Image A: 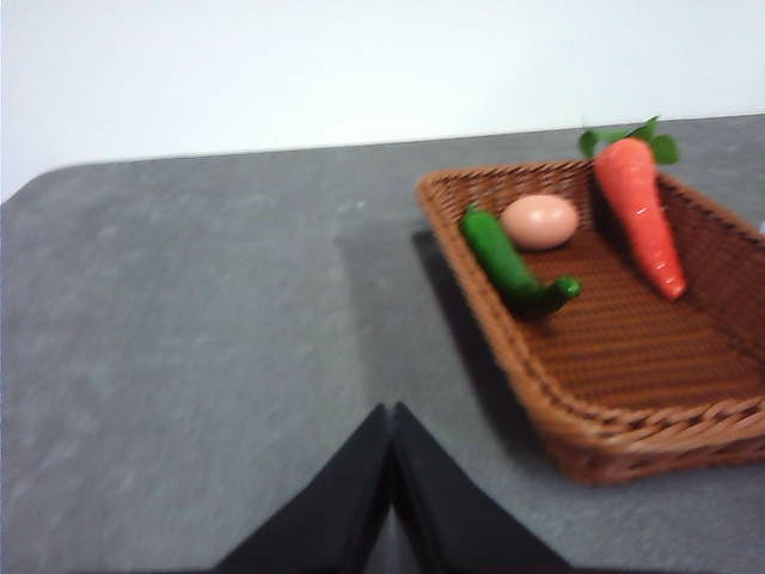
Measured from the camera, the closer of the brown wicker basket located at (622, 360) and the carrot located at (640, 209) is the brown wicker basket.
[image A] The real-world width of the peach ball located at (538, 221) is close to 5.8 cm.
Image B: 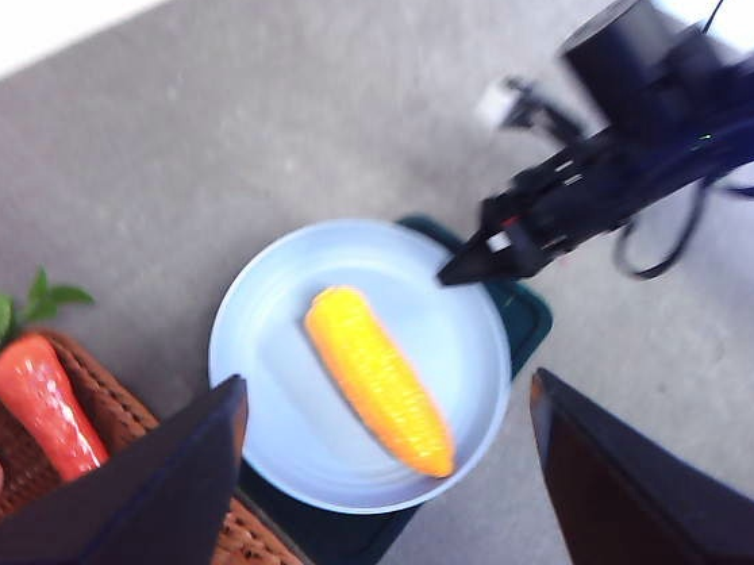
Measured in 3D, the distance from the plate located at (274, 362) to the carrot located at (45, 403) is 15.2 cm.
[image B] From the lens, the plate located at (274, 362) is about 46.1 cm away.
